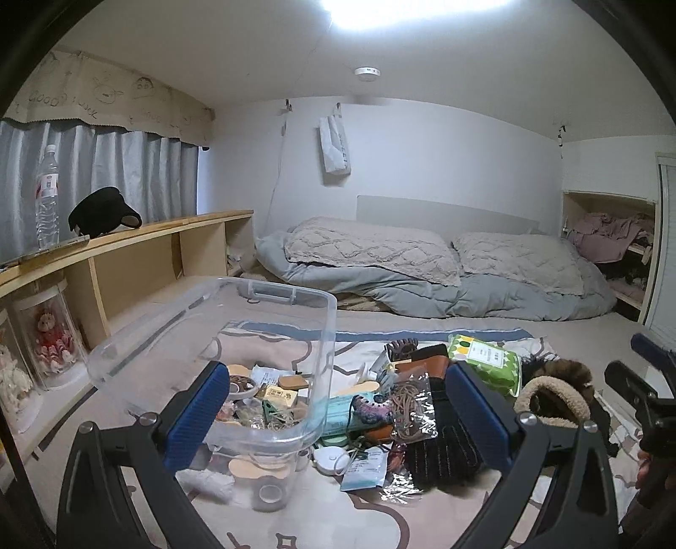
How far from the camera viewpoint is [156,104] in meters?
0.680

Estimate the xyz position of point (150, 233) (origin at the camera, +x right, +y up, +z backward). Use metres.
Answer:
(-0.500, 0.153, -0.564)

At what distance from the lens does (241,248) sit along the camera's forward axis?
137.1cm

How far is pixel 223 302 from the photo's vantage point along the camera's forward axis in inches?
20.12

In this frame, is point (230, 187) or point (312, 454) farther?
point (230, 187)

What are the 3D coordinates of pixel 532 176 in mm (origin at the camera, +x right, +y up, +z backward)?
(1203, 693, -1128)

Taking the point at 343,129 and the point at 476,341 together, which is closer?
the point at 476,341

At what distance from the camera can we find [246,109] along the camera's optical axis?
112.7 centimetres

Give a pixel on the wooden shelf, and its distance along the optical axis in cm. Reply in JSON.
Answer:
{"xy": [140, 237], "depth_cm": 52.2}

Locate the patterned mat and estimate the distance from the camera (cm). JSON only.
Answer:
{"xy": [359, 511], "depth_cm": 24.6}

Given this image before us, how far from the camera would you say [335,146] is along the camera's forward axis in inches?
43.66

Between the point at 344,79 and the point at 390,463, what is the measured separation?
1.360m

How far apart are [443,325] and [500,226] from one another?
2.867ft

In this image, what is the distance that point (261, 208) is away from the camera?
4.309 ft

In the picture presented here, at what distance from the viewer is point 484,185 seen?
1.195 metres

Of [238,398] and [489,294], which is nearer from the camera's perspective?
[238,398]

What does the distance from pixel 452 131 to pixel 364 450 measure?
1.469 metres

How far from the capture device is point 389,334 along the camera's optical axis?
0.739 meters

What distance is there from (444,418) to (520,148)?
1.590 meters
